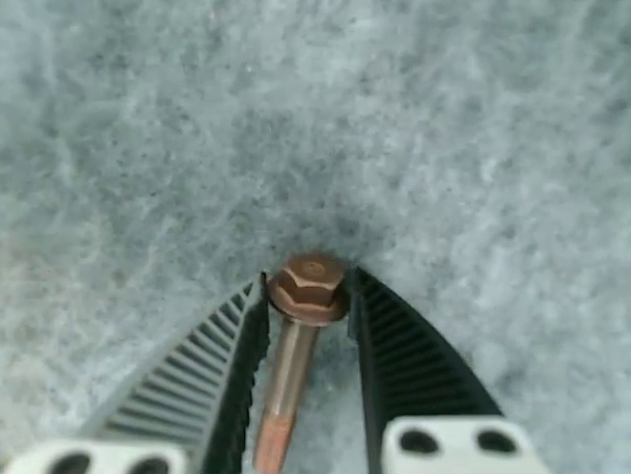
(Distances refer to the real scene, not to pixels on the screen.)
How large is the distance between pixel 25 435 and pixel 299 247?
0.115 metres

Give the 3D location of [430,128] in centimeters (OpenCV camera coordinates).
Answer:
(2.6, -2.5, 10.7)

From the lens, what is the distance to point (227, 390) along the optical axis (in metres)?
0.089

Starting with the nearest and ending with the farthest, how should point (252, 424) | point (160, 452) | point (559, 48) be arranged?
point (160, 452) < point (559, 48) < point (252, 424)

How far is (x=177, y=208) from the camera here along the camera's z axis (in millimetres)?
120

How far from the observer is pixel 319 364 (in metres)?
0.134

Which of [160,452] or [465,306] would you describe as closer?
[160,452]

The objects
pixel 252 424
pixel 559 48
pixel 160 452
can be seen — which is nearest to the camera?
pixel 160 452

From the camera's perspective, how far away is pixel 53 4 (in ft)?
0.346

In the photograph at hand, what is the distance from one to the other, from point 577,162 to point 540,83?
0.020m

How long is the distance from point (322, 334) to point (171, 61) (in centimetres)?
7.9

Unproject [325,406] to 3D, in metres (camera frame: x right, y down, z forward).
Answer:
(0.003, 0.050, 0.139)

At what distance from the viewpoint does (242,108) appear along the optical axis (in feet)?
0.361

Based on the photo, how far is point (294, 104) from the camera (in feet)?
0.356

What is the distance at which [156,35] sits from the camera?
0.348 ft

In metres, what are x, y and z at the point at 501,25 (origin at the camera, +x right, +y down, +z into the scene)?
(0.039, -0.044, 0.098)

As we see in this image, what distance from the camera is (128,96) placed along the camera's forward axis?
0.365 feet

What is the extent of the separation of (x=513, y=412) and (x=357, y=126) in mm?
92

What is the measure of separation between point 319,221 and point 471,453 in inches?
2.52

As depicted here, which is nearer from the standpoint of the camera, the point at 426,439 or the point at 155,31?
the point at 426,439

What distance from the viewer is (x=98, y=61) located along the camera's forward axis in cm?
10.9

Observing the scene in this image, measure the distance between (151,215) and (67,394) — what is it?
0.069 meters
